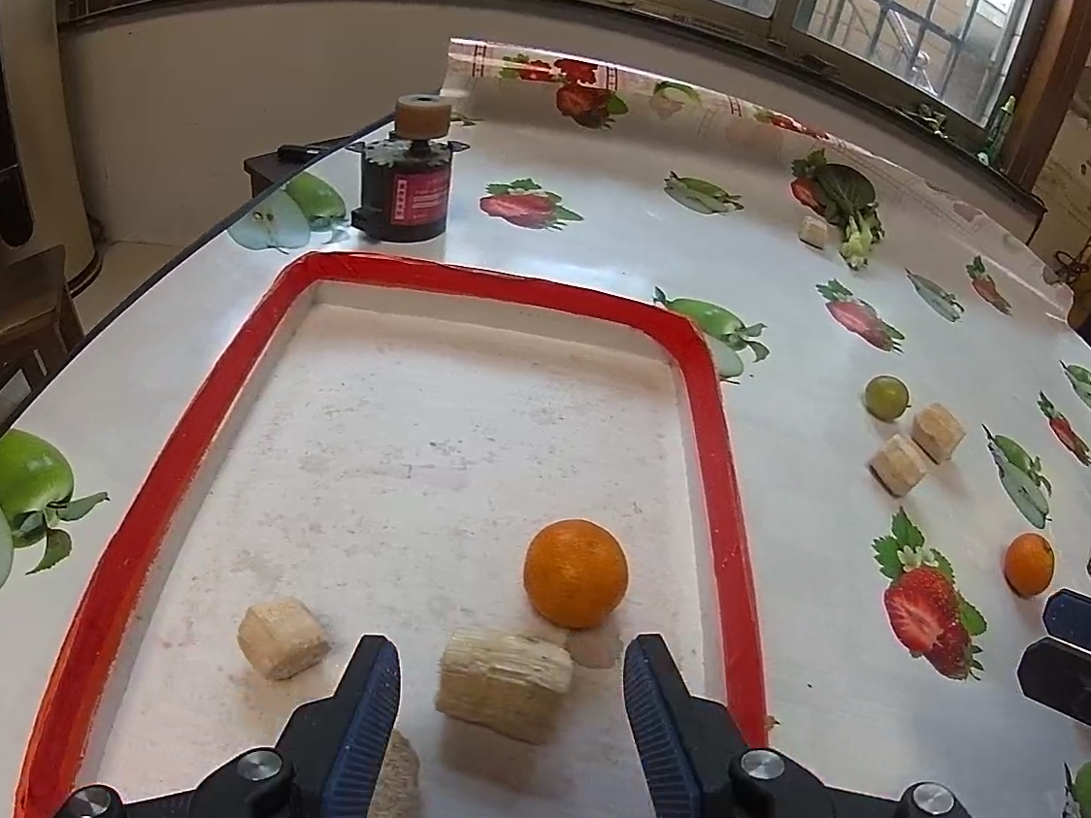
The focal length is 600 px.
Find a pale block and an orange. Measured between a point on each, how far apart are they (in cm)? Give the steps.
Pale block: at (507, 685), depth ≈ 15.8 cm
Orange: at (577, 573), depth ≈ 18.1 cm
Difference across the image ≈ 3.5 cm
Depth difference = 18.1 - 15.8 = 2.3 cm
Straight-line distance = √(difference across the image² + depth difference²) = √(3.5² + 2.3²) = 4.2 cm
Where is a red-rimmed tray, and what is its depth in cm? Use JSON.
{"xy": [720, 442], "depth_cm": 23.1}
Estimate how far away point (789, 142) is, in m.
0.508
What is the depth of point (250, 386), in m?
0.242
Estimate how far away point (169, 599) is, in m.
0.181
